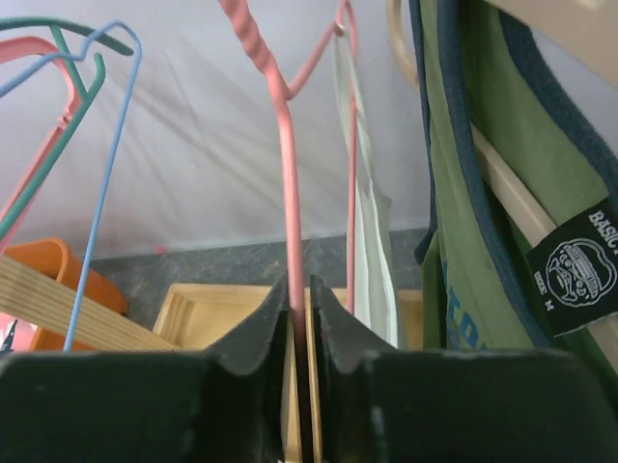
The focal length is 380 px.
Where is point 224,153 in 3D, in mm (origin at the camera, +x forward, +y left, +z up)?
(525, 115, 109)

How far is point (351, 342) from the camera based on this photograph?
0.084 m

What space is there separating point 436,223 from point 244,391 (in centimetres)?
30.1

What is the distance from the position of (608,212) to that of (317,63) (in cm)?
32.1

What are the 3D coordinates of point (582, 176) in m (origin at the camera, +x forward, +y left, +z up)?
(0.143, -0.106, 0.022)

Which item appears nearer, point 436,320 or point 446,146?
point 446,146

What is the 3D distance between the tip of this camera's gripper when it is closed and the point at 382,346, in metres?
0.069

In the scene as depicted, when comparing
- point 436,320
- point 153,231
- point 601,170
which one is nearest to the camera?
point 601,170

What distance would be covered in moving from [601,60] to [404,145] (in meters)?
0.394

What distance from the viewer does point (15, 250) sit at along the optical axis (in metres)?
0.627

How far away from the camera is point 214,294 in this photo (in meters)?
0.610

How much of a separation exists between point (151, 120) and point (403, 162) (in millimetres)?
335

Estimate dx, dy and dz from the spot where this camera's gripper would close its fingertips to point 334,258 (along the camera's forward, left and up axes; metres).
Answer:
(0.479, -0.047, -0.023)

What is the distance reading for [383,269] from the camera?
266 mm

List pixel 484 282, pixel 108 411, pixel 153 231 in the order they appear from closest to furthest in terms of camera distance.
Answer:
1. pixel 108 411
2. pixel 484 282
3. pixel 153 231

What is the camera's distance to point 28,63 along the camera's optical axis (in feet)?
1.395

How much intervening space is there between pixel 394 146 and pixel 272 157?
16.5 cm

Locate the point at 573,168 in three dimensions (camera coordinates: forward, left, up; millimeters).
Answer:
(147, -105, 25)

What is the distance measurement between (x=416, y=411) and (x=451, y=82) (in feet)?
0.611

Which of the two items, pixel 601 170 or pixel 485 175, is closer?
pixel 601 170

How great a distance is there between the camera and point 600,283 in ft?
0.447

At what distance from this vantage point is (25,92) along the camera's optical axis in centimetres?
46.6

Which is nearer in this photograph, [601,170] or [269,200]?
[601,170]

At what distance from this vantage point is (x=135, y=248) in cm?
76.8

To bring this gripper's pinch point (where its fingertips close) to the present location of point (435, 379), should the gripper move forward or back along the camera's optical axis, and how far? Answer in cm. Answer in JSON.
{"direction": "back", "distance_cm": 11.6}

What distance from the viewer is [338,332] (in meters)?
0.090

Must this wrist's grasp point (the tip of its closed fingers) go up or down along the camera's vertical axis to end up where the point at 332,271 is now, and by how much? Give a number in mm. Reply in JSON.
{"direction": "down", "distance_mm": 43}
